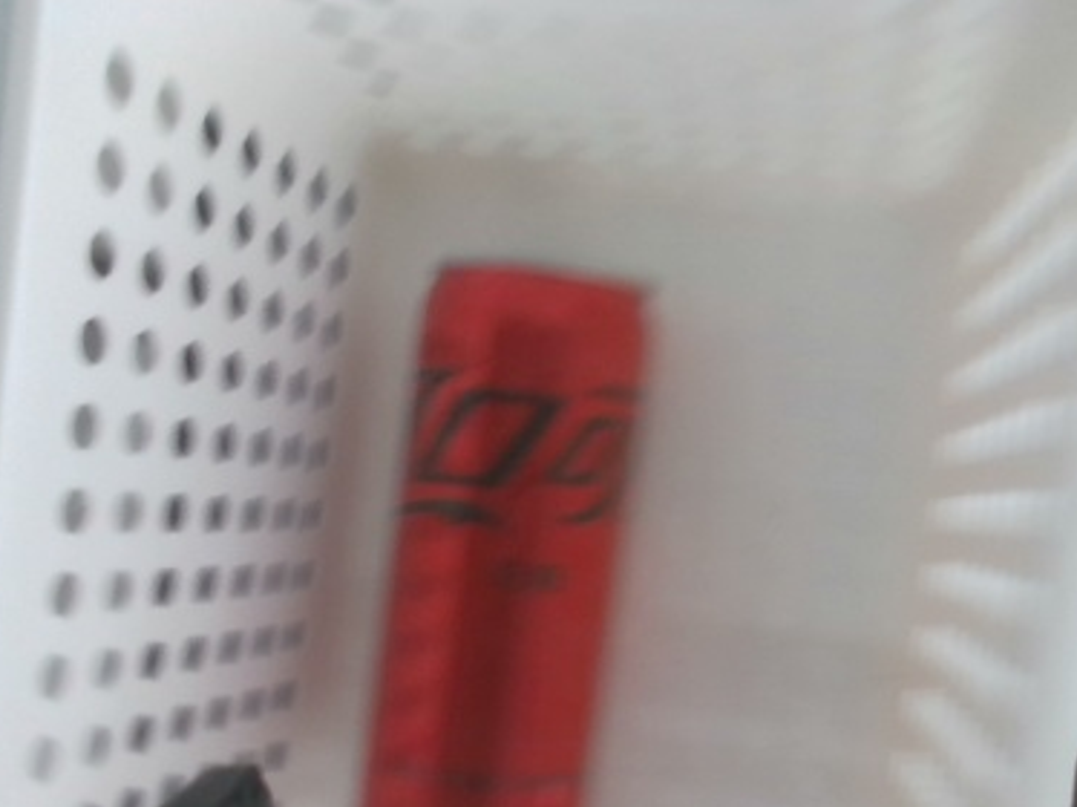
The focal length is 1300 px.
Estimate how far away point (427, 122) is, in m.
0.301
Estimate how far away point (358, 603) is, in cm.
32.0
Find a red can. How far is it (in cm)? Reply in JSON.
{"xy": [537, 335], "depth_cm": 25.4}
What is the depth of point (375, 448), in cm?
32.0
